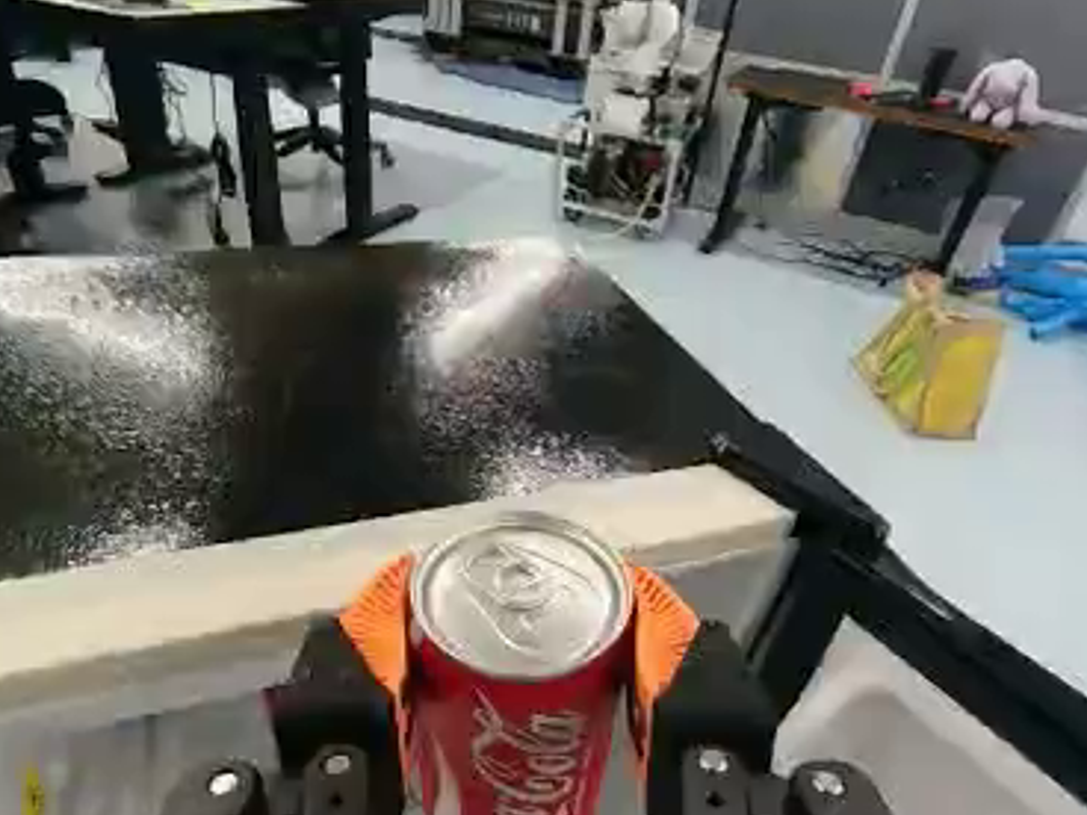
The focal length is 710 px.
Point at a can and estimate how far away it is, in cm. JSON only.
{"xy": [524, 597], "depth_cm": 17.4}
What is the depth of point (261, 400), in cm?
41.3
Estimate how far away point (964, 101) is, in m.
2.505
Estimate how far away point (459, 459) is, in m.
0.386
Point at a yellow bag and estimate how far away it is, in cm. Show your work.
Position in the image: (928, 361)
Edges: (883, 326), (984, 394)
Size in the image = sqrt((984 - 883)^2 + (394 - 326)^2) = 122 px
True size: about 36.2 cm
Depth = focal length * true size / size in the image = 710 * 36.2 / 122 = 210.7 cm
